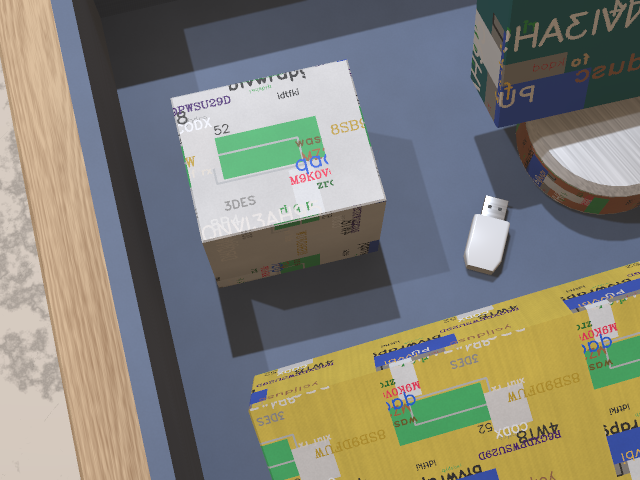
**Of the surface at 256,339 and the surface at 522,444, which is a longer way from the camera?**
the surface at 256,339

**Guess how far the USB stick at 487,237 is from the lens.**
~52.6 cm

**Is the box at 281,172 in excess of 27 cm from the lens?**
yes

**Are the camera and the surface at 317,225 separated by more than 30 cm?**
yes

**How far is it from the surface at 44,42 over to the USB stick at 487,237?**
~26.4 cm

**Determine the distance from the box at 281,172 to the surface at 317,225.**
~2.9 cm

